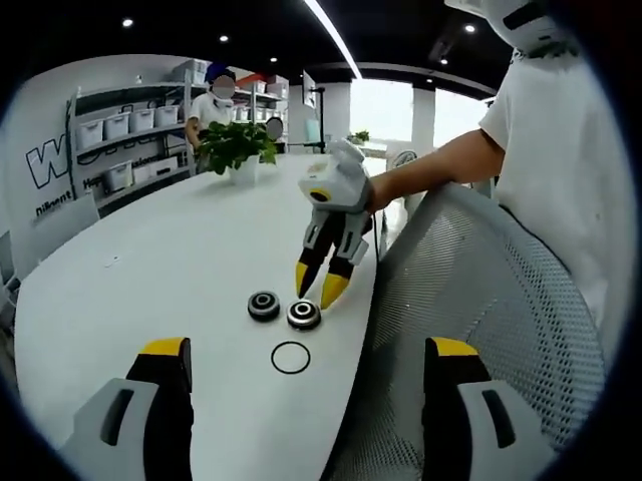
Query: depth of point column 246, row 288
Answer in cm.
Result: Maybe 31.5 cm.
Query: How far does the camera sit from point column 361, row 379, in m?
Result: Its depth is about 0.203 m.
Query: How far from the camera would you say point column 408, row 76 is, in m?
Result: Roughly 3.816 m from the viewpoint.
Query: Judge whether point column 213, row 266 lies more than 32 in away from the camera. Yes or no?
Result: No.
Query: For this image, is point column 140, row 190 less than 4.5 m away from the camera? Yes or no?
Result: Yes.
